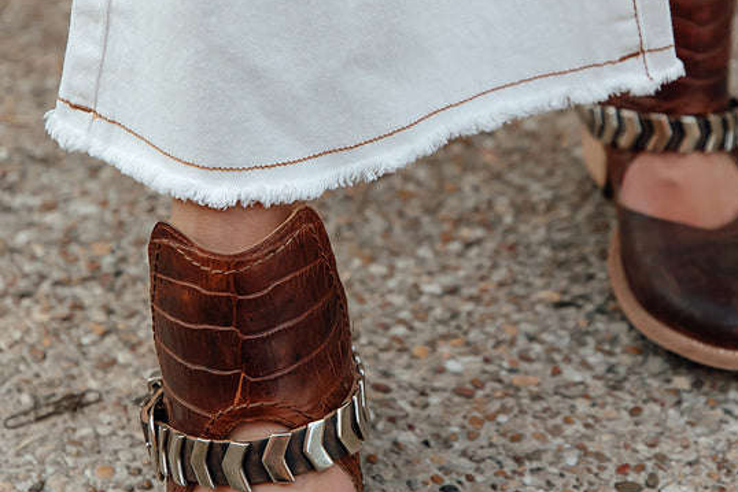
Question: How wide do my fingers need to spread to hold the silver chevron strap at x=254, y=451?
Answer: Something like 0.019 m.

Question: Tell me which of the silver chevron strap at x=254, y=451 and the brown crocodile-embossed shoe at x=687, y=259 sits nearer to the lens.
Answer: Going with the silver chevron strap.

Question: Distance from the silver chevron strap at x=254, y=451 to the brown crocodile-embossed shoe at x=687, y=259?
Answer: Best guess: 0.300 m.

